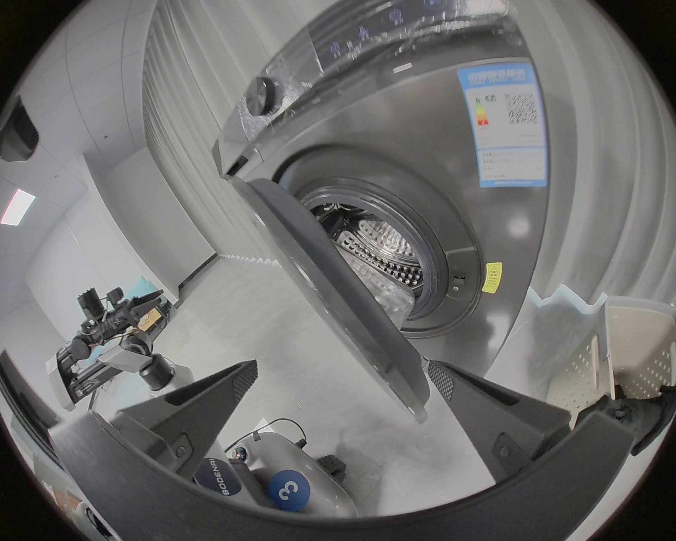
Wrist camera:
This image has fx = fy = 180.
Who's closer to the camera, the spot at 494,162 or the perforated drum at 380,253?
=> the spot at 494,162
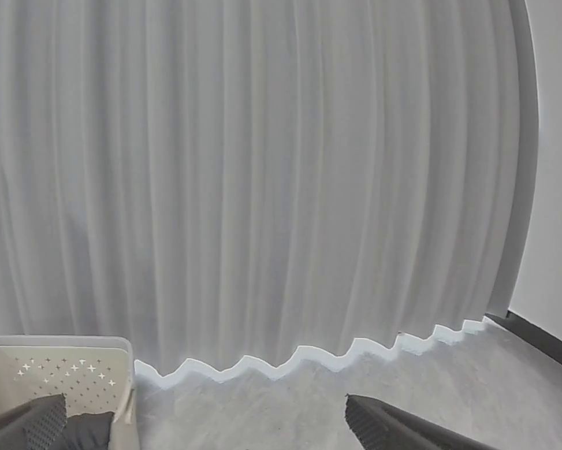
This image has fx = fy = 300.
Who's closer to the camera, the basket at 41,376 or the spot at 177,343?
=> the basket at 41,376
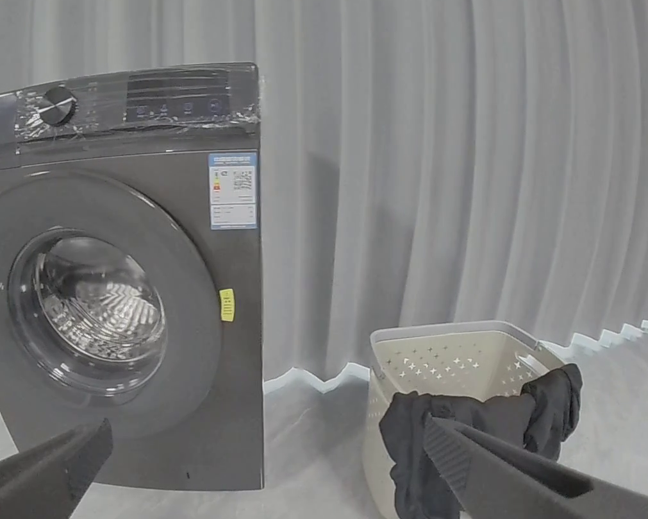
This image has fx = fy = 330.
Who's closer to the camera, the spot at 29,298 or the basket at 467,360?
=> the spot at 29,298
